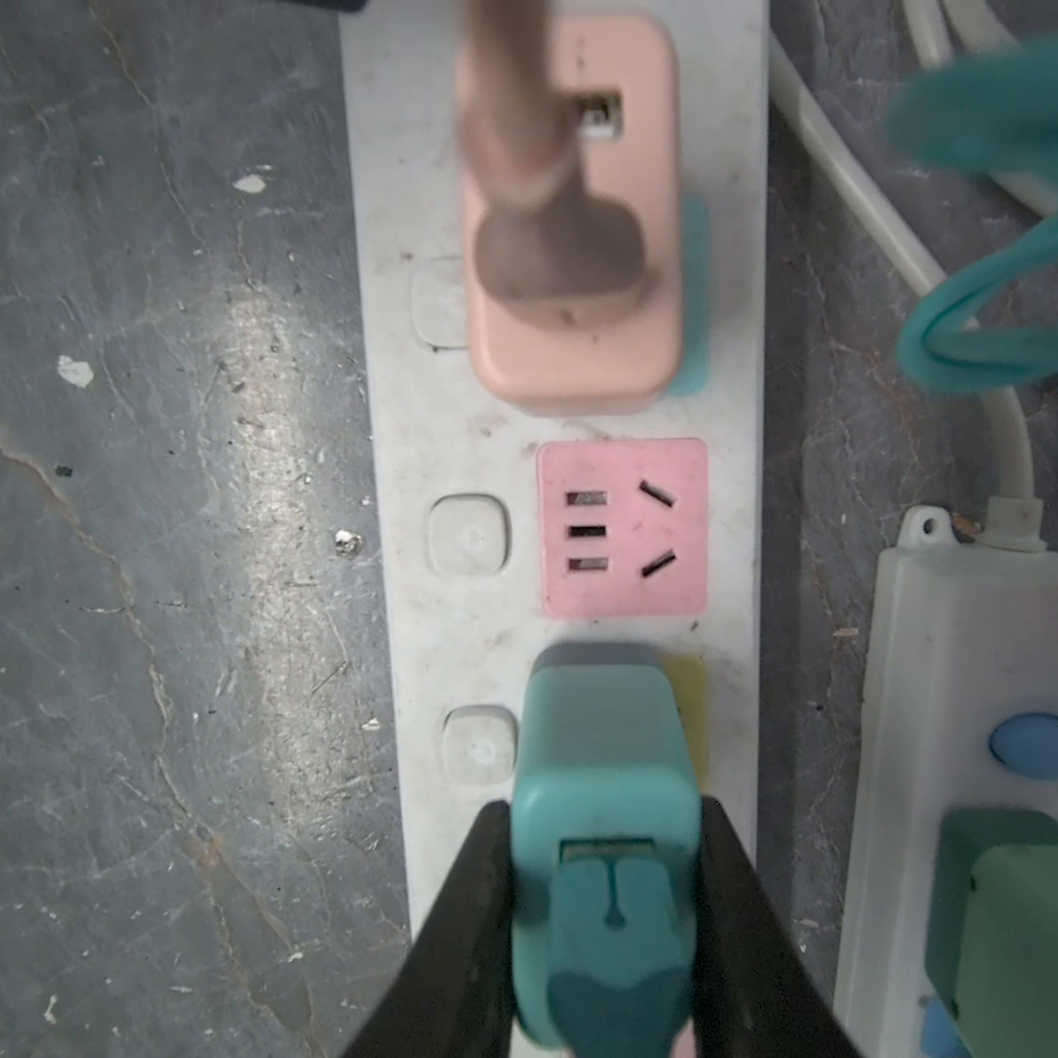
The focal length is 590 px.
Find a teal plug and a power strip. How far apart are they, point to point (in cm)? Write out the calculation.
Teal plug: pixel (604, 787), depth ≈ 7.9 cm
Power strip: pixel (1003, 718), depth ≈ 13.0 cm
Offset in the image plane ≈ 8.8 cm
Depth offset = 13.0 - 7.9 = 5.1 cm
Total distance = √(offset in the image plane² + depth offset²) = √(8.8² + 5.1²) = 10.2 cm
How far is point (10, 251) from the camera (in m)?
0.136
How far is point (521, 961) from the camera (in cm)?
7.9
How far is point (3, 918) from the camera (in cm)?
16.1
